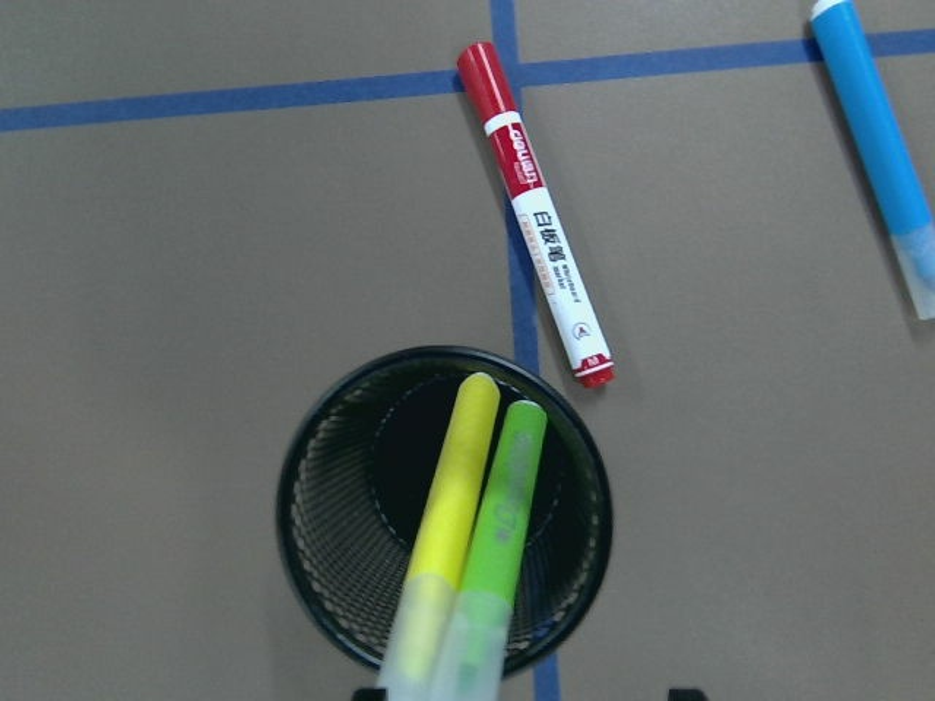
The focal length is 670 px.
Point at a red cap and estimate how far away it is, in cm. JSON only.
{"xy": [478, 62], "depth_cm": 26.5}
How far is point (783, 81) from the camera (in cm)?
27.2
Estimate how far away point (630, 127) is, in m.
0.27
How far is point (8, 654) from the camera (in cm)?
27.4
